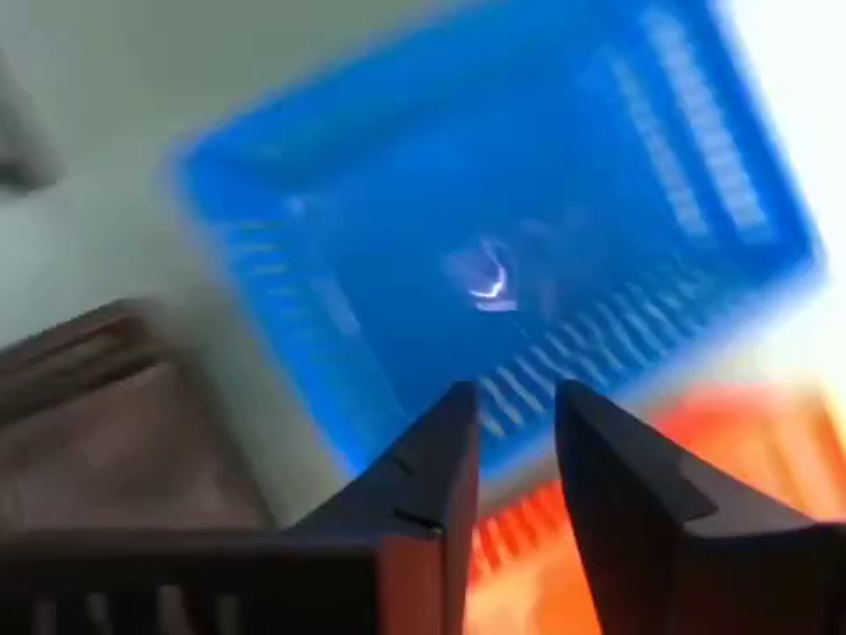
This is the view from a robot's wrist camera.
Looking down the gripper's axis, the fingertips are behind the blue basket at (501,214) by 115 millimetres.
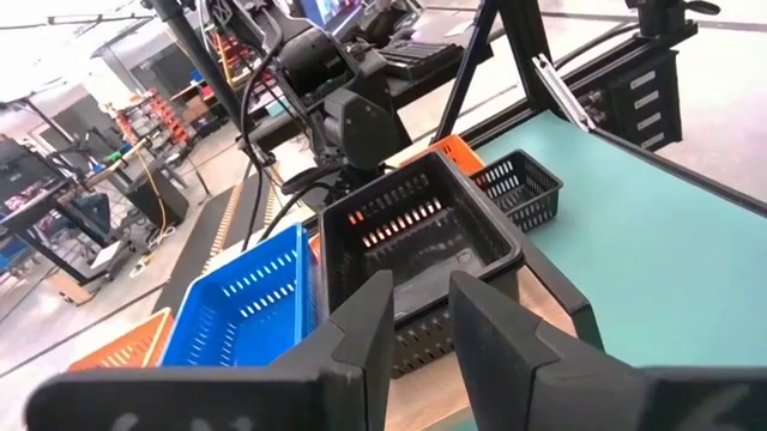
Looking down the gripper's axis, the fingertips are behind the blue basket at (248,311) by 197 millimetres.
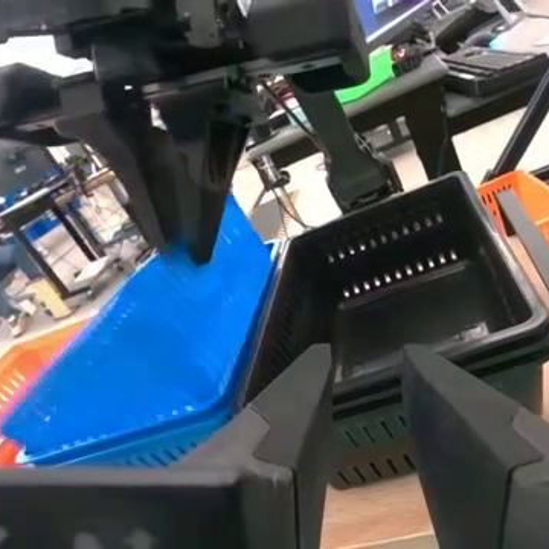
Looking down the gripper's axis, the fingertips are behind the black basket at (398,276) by 210 millimetres.
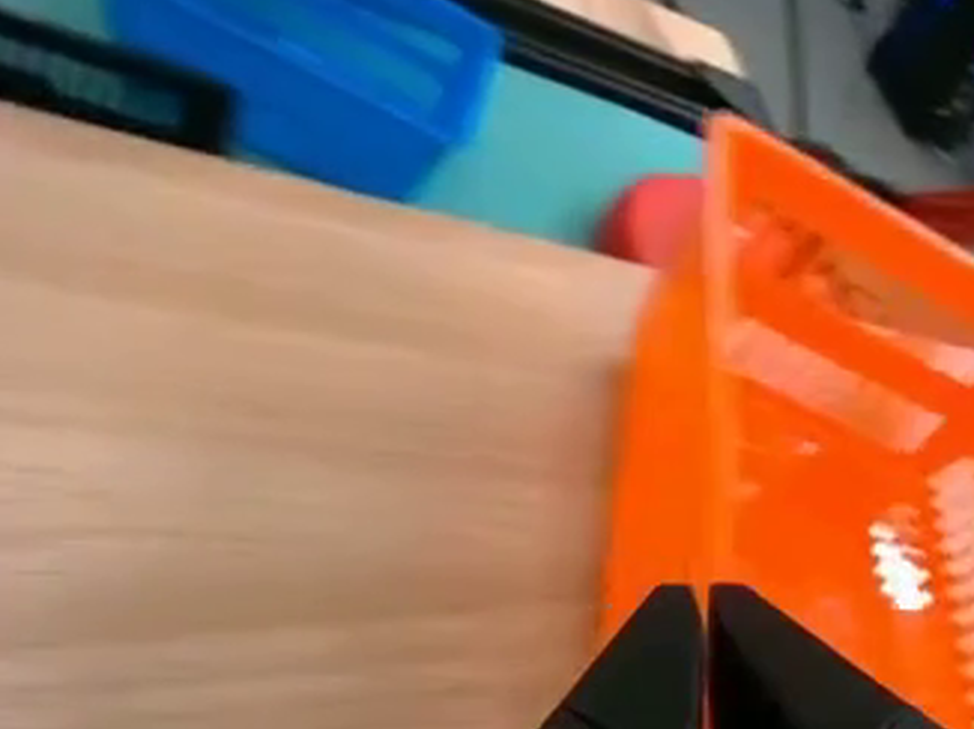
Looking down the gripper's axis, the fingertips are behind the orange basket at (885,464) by 128 millimetres.
